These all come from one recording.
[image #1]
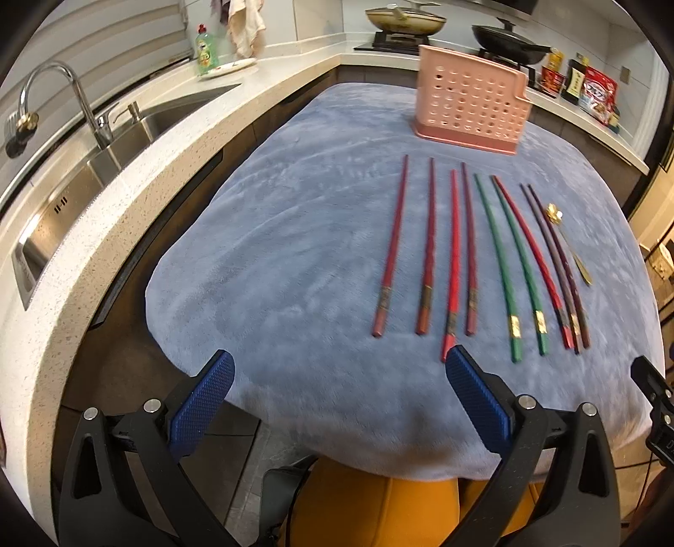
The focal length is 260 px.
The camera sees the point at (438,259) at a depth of 21.9 centimetres.
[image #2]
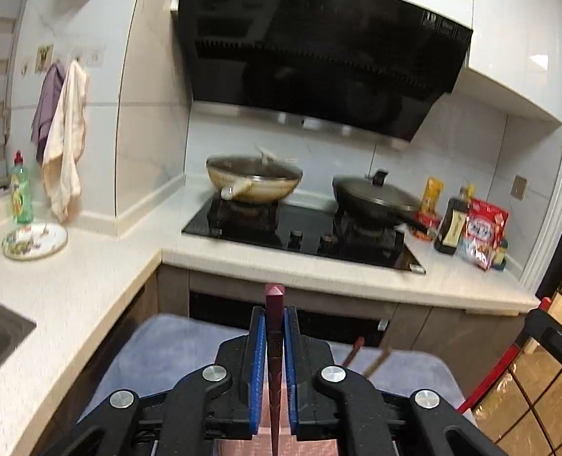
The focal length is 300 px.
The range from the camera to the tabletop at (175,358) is 49.8 centimetres.
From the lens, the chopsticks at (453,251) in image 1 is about 22.0 centimetres away.
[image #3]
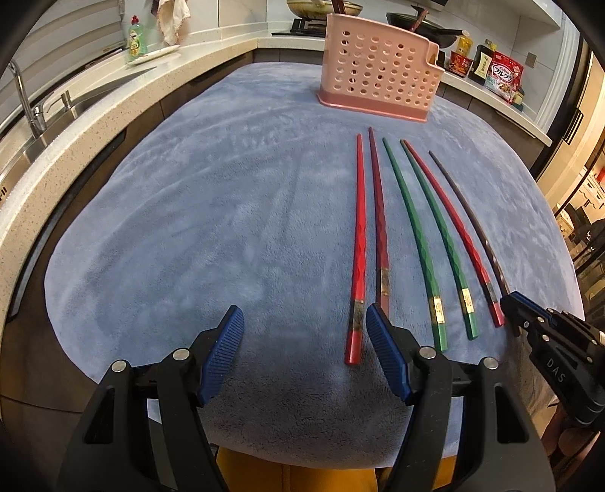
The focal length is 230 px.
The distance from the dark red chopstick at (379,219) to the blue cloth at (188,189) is 16.3 centimetres.
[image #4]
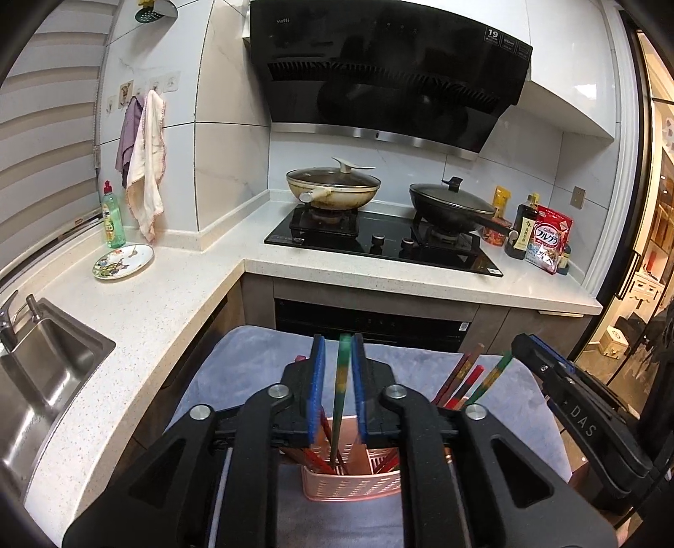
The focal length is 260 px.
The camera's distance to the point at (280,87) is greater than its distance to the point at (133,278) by 26.9 centimetres.
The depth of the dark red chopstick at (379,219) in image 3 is 17.8 centimetres.
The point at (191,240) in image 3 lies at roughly 15.5 centimetres from the camera.
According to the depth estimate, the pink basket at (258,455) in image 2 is 29.9 centimetres from the camera.
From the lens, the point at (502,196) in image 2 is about 115.6 centimetres away.
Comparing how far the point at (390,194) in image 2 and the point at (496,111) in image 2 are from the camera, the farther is the point at (496,111) in image 2.
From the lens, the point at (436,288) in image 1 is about 20.3 centimetres away.
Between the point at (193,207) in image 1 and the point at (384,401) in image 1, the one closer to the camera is the point at (384,401) in image 1.
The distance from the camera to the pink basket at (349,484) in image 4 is 19.0 centimetres.
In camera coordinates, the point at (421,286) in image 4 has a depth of 64.6 centimetres.
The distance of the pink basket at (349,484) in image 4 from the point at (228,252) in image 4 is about 63.5 centimetres.
